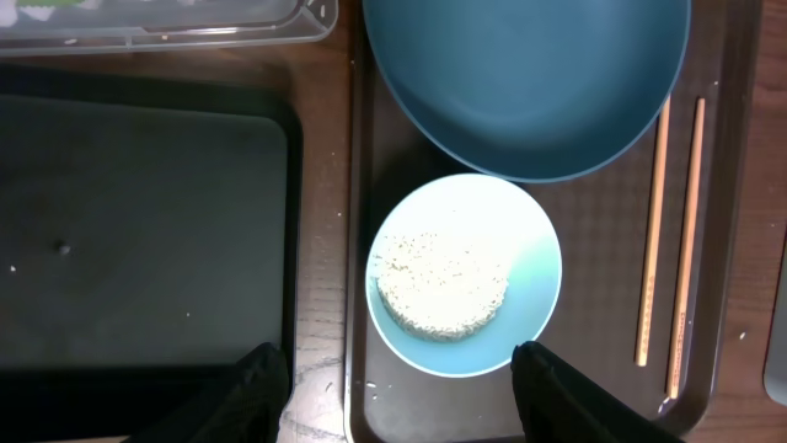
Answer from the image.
Query: Forward distance along the approach axis, fingertips to the blue plate located at (531, 80), in inches? Reply in plain English.
Result: The remaining forward travel before the fingers are even with the blue plate located at (531, 80) is 8.6 inches.
Query: Which is closer to your fingertips, the brown serving tray located at (408, 405) or the bowl located at (501, 217)? Reply in plain English.
Result: Measured against the brown serving tray located at (408, 405) and the bowl located at (501, 217), the gripper tips sit closer to the bowl.
Query: How far away from the fingertips is the black tray located at (96, 387), in inches? Reply in plain English.
Result: The gap from the gripper tips to the black tray located at (96, 387) is around 9.4 inches.
Query: Relative to the gripper's current aim, how far over and up or down is the blue plate located at (531, 80), in inches? Reply in plain English.
Result: In the plane perpendicular to the gripper's axis, the tool must move to align with the blue plate located at (531, 80) by 3.7 inches right and 1.5 inches up.
